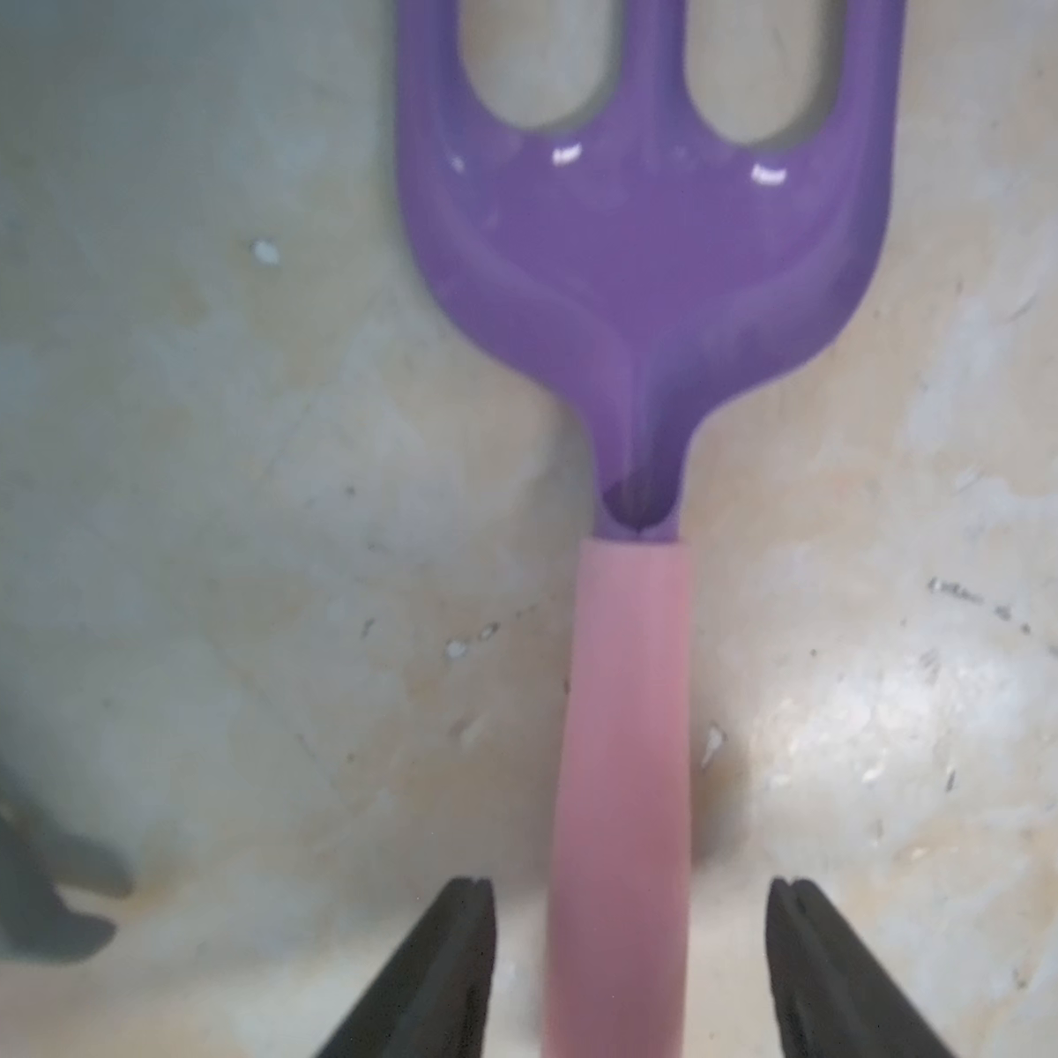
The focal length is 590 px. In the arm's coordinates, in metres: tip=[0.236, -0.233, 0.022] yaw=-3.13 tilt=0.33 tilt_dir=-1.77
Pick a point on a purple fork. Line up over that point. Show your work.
Purple fork: at (649, 257)
Where the gripper would land: (609, 885)
Offset right in the image ≈ 0.007 m
Offset up in the image ≈ 0.091 m
Image right, in the arm's axes = (cos(yaw), sin(yaw)) = (cos(-3.13), sin(-3.13)) = (-1.000, -0.012)
Image up, in the arm's axes = (-sin(yaw), cos(yaw)) = (0.012, -1.000)
Move = offset right × image right + offset up × image up = 0.007 × (-1.000, -0.012) + 0.091 × (0.012, -1.000) = (-0.006, -0.091) m
New position = tip + move = (0.236, -0.233) + (-0.006, -0.091) = (0.230, -0.324) m
Length of the move = √((-0.006)² + (-0.091)²) = 0.091 m
Already lined up (within 0.02 m)? 0.091 ≥ 0.02, so no
